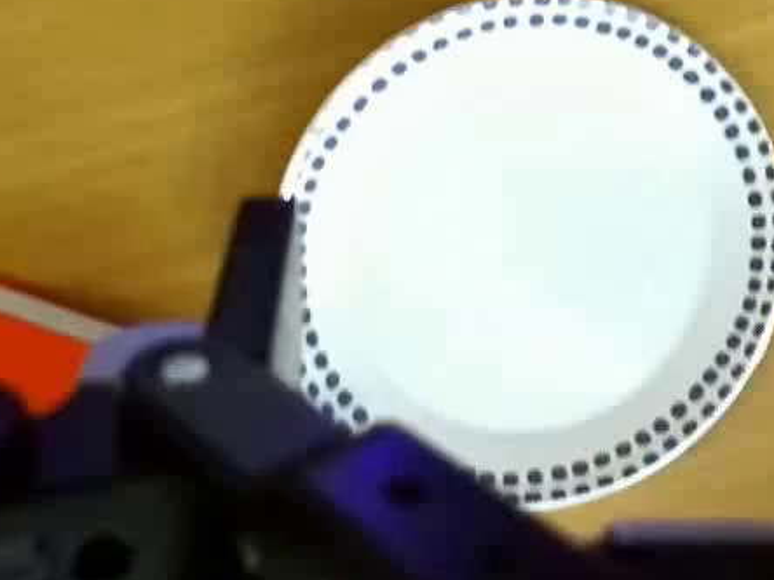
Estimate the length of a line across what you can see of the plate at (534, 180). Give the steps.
True span: about 26.5 cm
Edges: (304, 134), (768, 339)
Apparent span = sqrt((768 - 304)^2 + (339 - 134)^2) = 507 px
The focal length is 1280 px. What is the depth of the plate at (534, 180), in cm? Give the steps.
Depth = focal length * true span / apparent span = 1280 * 26.5 / 507 = 66.9 cm
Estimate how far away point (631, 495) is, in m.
0.68
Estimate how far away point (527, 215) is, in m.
0.64
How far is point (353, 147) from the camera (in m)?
0.62
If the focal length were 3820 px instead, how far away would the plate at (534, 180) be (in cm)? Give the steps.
Depth = focal length * true span / apparent span = 3820 * 26.5 / 507 = 199.7 cm
